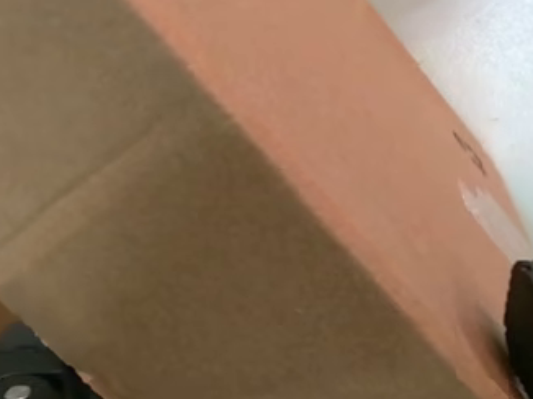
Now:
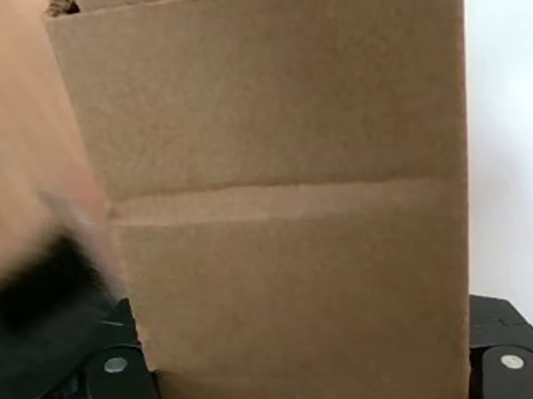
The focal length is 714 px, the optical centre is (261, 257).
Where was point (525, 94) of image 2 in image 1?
out of view
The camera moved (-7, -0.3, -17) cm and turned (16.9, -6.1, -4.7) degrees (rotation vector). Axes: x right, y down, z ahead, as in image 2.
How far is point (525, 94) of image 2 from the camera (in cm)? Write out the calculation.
In image 1: out of view, so can't triangulate
Depth ≈ 43.4 cm
